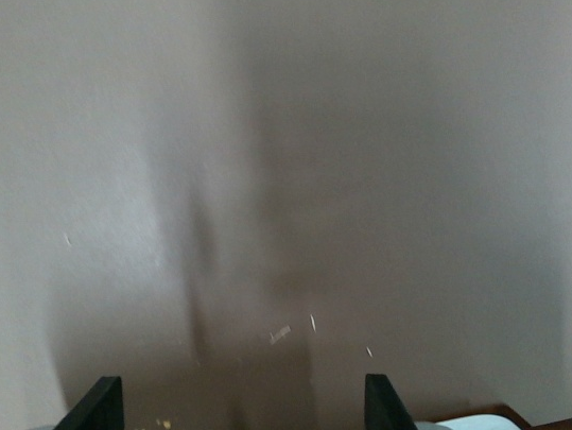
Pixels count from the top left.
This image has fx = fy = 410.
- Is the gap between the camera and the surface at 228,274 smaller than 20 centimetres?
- no
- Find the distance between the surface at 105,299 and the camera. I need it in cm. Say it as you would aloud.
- twenty-six centimetres
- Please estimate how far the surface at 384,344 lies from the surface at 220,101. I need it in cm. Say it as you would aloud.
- twenty centimetres
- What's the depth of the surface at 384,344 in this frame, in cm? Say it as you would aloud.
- twenty-nine centimetres
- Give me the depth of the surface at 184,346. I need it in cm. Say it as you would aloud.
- twenty-seven centimetres
